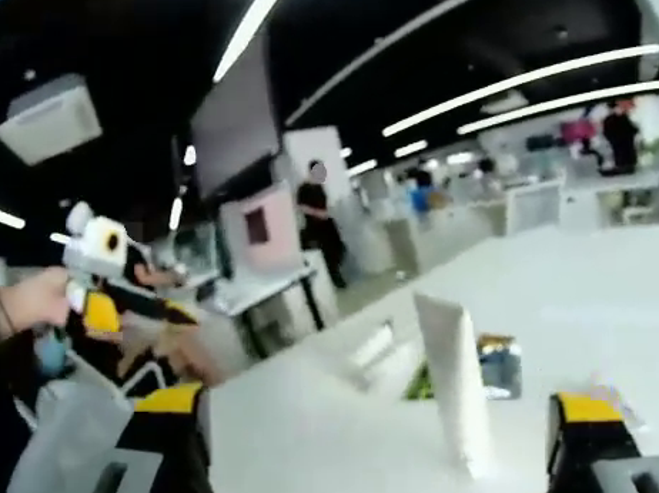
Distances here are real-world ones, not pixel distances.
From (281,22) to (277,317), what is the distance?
264.0 cm

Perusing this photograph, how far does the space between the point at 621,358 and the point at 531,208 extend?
1.592 meters

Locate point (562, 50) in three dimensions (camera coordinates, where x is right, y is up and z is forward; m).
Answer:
(3.159, 2.929, 2.679)

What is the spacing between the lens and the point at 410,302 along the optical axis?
2.360 ft

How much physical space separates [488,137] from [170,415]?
17.970 feet

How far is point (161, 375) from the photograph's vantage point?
1.353 m

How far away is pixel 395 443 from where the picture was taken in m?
0.285

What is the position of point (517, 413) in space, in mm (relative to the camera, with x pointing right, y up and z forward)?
(200, -188, 250)

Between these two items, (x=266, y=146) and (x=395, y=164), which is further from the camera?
(x=395, y=164)

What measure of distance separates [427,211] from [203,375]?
250.5 centimetres

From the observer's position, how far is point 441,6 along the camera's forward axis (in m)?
2.023

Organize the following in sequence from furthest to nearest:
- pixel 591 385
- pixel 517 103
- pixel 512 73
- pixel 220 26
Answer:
pixel 517 103 → pixel 512 73 → pixel 220 26 → pixel 591 385

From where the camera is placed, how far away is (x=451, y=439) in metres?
0.212

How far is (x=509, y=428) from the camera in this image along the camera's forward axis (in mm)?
236

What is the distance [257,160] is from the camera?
72.0 cm

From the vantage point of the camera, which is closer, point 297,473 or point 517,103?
point 297,473

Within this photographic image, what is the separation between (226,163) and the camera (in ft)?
2.841

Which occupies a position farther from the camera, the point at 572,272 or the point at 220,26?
the point at 220,26

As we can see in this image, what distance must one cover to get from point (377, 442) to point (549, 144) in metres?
5.173

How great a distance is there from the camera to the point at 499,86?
12.739 ft

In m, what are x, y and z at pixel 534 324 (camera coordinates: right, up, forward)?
(0.337, -0.131, 0.410)

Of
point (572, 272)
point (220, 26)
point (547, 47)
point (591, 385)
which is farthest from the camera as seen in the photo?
point (547, 47)

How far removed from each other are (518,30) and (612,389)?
4156 millimetres
